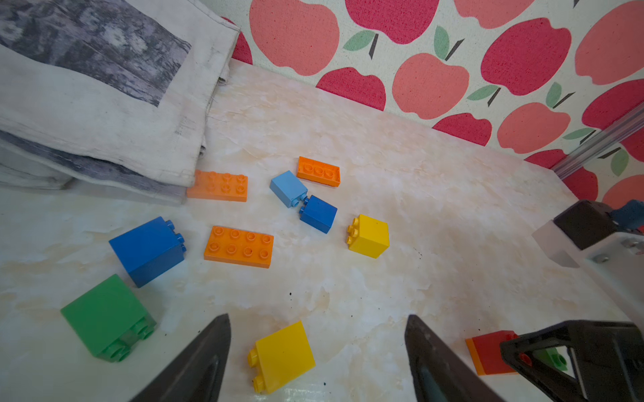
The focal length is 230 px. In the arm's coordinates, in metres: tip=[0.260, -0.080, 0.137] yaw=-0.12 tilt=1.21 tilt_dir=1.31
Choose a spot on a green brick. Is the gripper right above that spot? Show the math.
Green brick: pixel (108, 317)
Going straight down, the gripper lands at: (273, 358)
Offset right in the image ≈ -0.113 m
Offset up in the image ≈ 0.018 m
Image right, in the arm's axes = (cos(yaw), sin(yaw)) = (cos(-0.12), sin(-0.12)) = (0.993, -0.120)
Image up, in the arm's axes = (-sin(yaw), cos(yaw)) = (0.120, 0.993)
Move = offset right × image right + offset up × image up = -0.113 × (0.993, -0.120) + 0.018 × (0.120, 0.993) = (-0.110, 0.031) m
Goal = tip + move = (0.260, -0.080) + (-0.110, 0.031) = (0.150, -0.049) m
Distance to move = √((-0.110)² + 0.031²) = 0.114 m
Lined up (within 0.02 m)? 0.114 ≥ 0.02, so no
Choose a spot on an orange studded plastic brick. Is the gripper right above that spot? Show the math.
Orange studded plastic brick: pixel (235, 246)
Going straight down, the gripper lands at: (273, 358)
Offset right in the image ≈ -0.046 m
Offset up in the image ≈ 0.088 m
Image right, in the arm's axes = (cos(yaw), sin(yaw)) = (cos(-0.12), sin(-0.12)) = (0.993, -0.120)
Image up, in the arm's axes = (-sin(yaw), cos(yaw)) = (0.120, 0.993)
Move = offset right × image right + offset up × image up = -0.046 × (0.993, -0.120) + 0.088 × (0.120, 0.993) = (-0.035, 0.093) m
Goal = tip + move = (0.260, -0.080) + (-0.035, 0.093) = (0.225, 0.013) m
Distance to move = √((-0.035)² + 0.093²) = 0.099 m
Lined up (within 0.02 m)? 0.099 ≥ 0.02, so no
